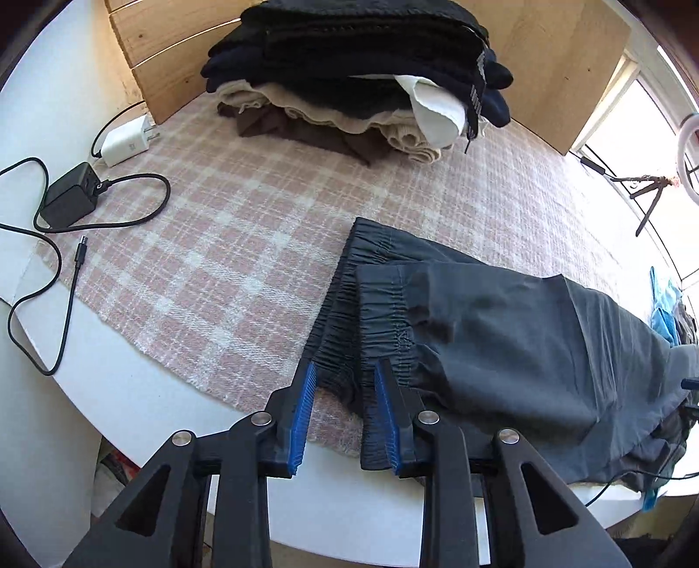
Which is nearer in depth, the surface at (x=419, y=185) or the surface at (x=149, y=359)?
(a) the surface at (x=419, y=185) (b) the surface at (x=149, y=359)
b
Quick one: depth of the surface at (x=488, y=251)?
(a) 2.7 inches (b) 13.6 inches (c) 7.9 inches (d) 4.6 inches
c
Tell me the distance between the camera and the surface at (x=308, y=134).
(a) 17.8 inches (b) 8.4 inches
b
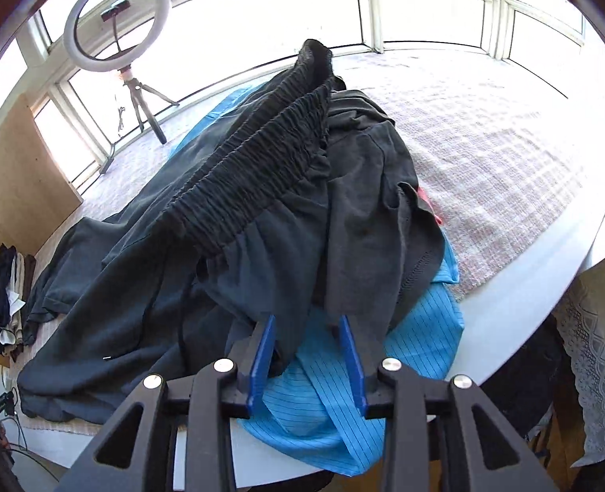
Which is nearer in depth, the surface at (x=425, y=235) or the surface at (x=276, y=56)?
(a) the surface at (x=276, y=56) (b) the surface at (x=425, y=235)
b
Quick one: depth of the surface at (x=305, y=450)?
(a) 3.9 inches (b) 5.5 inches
b
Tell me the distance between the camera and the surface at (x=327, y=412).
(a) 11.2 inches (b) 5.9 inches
b
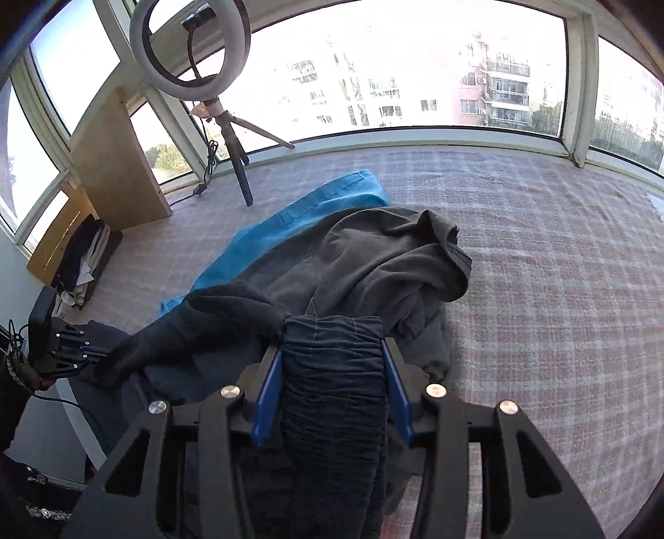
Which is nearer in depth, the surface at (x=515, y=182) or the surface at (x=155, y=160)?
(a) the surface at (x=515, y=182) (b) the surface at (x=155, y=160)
a
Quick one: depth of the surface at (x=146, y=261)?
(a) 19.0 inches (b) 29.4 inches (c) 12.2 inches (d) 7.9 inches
a
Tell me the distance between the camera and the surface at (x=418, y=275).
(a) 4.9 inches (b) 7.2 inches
b
